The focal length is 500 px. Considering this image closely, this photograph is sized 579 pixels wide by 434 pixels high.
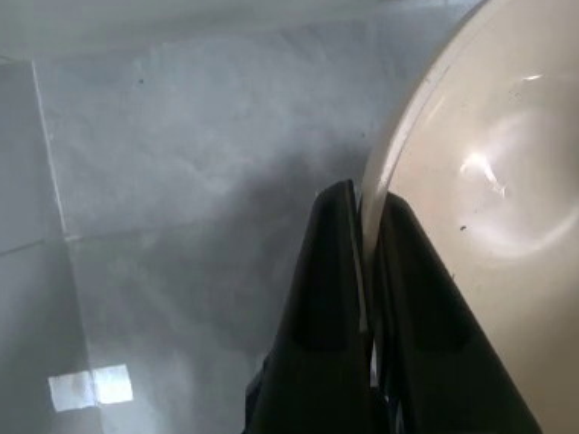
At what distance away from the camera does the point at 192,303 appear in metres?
0.702

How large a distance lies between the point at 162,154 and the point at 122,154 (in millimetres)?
51

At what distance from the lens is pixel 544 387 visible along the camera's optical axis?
140 mm

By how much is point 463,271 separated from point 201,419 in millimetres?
684

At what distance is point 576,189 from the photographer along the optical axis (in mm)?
148

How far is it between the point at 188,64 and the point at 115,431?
536 millimetres

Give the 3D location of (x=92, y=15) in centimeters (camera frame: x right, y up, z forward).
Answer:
(-17.5, 17.9, 45.4)

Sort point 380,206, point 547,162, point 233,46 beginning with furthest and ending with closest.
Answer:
point 233,46
point 547,162
point 380,206

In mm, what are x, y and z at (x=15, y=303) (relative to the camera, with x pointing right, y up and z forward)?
(-305, -97, 572)

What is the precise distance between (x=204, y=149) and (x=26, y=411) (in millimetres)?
370

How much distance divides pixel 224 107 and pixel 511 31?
56.6 cm

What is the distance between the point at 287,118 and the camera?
657 mm

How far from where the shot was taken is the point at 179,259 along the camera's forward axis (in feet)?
2.261

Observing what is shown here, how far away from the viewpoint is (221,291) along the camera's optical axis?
2.290 feet

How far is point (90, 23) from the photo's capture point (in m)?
0.475

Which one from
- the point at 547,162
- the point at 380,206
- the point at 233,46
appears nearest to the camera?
the point at 380,206

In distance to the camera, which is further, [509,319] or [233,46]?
[233,46]

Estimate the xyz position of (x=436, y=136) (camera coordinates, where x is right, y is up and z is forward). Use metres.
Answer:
(0.038, 0.021, 0.128)

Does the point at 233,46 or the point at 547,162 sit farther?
the point at 233,46

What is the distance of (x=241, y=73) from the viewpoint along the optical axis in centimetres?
64.9

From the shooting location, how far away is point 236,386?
0.730 metres

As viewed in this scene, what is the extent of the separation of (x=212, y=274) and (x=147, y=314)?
0.108m
